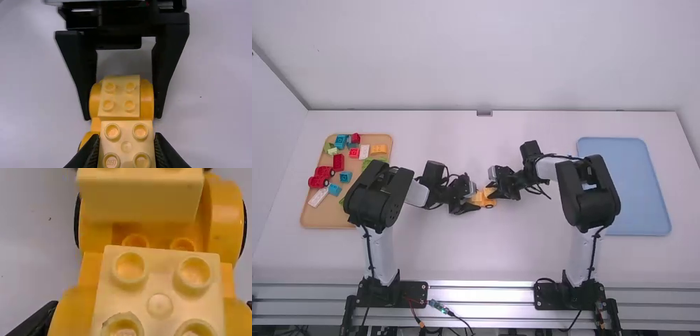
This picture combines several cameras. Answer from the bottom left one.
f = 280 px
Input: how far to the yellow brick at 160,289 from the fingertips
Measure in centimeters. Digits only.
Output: 3.1
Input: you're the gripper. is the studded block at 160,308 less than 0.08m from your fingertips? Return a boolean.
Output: True
